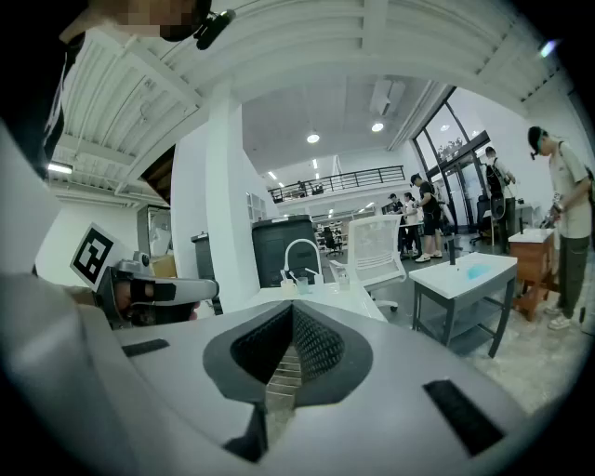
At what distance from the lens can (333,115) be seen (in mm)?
4030

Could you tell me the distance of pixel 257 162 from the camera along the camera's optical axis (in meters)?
5.895

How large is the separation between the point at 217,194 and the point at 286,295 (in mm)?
819

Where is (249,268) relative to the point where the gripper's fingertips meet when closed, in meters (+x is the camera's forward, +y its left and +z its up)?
(0.858, 0.329, -0.201)

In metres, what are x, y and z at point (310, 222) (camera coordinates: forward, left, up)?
(1.184, -0.126, 0.089)

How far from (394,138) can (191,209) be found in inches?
290.81

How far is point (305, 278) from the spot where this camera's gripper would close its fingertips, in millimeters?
837

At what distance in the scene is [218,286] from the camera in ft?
0.550

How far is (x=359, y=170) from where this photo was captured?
18.630 feet

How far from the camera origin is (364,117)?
402.2 cm

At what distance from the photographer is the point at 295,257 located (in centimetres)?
110.9

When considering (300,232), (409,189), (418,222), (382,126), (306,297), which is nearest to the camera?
(306,297)

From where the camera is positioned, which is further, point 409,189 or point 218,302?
point 409,189

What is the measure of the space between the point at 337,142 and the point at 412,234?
483.7 centimetres

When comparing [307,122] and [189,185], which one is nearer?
[189,185]

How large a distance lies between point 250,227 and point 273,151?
5.799 m

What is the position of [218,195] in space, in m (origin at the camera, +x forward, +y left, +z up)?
(0.865, 0.525, 0.254)

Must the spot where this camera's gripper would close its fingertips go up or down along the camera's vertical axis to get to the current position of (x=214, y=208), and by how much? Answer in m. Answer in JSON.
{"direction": "up", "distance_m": 0.220}

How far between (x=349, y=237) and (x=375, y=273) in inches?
13.93

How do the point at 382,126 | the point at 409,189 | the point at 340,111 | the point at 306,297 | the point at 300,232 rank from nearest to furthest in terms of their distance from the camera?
the point at 306,297 < the point at 300,232 < the point at 340,111 < the point at 382,126 < the point at 409,189

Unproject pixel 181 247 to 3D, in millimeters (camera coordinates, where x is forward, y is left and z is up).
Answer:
(1285, 1260, -163)

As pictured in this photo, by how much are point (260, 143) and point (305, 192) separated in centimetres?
289.0

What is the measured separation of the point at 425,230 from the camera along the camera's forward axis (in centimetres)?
210.3

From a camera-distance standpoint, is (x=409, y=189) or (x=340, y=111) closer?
(x=340, y=111)

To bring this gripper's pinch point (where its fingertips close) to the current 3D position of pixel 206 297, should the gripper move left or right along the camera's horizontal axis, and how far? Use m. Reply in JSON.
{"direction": "left", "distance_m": 0.108}

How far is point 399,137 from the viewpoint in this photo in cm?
435.2

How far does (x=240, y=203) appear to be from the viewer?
38.56 inches
